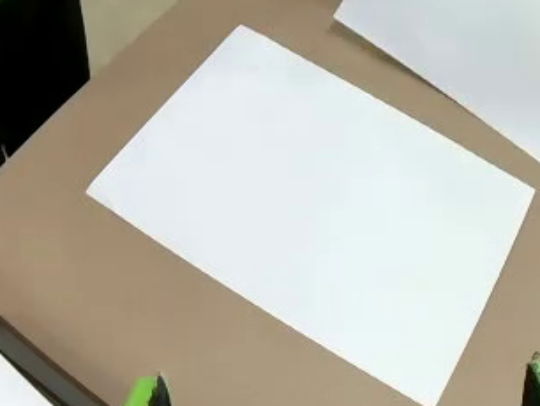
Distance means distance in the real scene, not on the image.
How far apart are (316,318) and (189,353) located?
0.299 ft

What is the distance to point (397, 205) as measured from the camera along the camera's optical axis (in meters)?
0.487

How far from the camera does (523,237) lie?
0.486 meters

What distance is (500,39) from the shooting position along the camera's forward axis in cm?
50.6

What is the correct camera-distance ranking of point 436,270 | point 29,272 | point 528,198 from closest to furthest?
1. point 29,272
2. point 436,270
3. point 528,198

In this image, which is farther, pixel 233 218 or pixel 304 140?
pixel 304 140

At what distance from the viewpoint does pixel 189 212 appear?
466 millimetres

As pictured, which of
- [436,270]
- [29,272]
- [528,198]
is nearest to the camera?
[29,272]

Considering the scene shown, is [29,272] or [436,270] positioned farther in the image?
[436,270]

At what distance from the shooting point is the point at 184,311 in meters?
0.432

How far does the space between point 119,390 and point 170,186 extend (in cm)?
15.6

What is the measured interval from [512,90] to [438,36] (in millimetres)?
80

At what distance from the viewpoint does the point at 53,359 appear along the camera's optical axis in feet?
1.332

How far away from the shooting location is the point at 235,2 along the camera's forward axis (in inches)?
22.32

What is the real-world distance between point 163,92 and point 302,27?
14.4cm

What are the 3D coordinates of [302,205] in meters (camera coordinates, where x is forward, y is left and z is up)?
(0.478, -0.024, -0.002)

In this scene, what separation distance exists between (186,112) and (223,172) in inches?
2.47

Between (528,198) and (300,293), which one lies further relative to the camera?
(528,198)

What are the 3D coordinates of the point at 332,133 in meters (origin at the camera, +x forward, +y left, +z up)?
(0.512, -0.050, 0.056)

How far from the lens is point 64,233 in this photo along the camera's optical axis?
0.448 meters

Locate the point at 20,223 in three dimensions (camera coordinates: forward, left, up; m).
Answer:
(0.448, 0.185, -0.016)

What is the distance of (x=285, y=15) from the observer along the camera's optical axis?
0.566m
